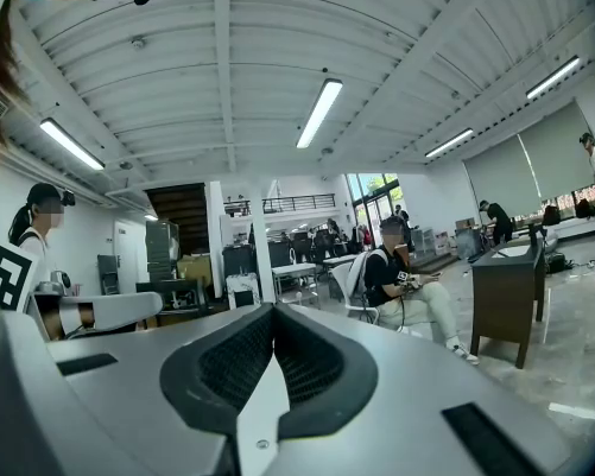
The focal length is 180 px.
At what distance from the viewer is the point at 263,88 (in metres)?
1.568

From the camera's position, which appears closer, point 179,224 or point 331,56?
point 331,56

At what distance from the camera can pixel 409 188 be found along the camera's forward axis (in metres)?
5.032

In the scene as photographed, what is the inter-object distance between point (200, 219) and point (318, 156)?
9.843 feet

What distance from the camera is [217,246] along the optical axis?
134.12 inches

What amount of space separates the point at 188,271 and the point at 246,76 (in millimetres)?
2970

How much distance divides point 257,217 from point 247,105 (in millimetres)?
1882

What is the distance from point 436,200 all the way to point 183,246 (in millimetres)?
6709

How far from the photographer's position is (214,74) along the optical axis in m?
1.209

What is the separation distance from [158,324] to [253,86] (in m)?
3.811

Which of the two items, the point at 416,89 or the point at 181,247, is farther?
the point at 181,247

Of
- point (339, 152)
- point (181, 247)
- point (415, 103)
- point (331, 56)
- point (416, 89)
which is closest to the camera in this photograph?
point (331, 56)

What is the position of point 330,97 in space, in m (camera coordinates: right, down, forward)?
(0.383, -1.431, 1.519)

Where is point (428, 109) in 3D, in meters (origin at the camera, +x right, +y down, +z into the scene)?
(2.246, -2.020, 2.197)

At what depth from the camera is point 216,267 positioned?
3.126 m

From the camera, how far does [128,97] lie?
1.052 metres

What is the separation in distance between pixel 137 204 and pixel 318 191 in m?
4.997

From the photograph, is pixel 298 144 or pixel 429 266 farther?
pixel 429 266

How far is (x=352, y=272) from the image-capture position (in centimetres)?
158.3

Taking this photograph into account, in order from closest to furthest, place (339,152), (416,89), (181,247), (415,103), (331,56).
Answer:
(331,56), (416,89), (415,103), (339,152), (181,247)

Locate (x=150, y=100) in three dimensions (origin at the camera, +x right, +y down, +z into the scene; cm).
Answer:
(-159.8, -148.8, 121.6)

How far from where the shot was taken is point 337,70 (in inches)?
57.44

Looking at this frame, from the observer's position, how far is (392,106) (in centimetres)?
214.0
